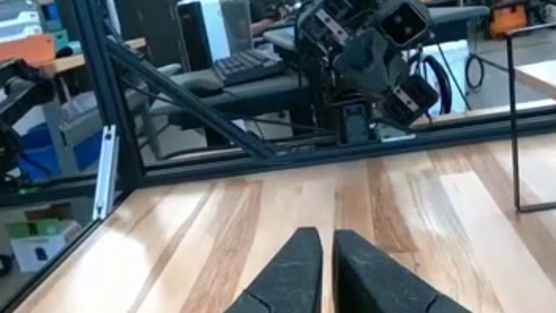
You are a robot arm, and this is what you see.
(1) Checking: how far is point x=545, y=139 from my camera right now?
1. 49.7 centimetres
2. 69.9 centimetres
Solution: 2
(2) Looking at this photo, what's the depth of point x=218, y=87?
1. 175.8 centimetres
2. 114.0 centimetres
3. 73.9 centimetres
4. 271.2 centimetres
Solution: 2
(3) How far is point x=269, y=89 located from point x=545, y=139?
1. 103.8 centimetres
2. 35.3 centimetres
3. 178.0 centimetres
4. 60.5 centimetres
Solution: 4
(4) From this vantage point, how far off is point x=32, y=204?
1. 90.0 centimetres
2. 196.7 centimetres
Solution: 1
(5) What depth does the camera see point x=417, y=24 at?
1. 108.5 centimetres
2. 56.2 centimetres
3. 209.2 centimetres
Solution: 2
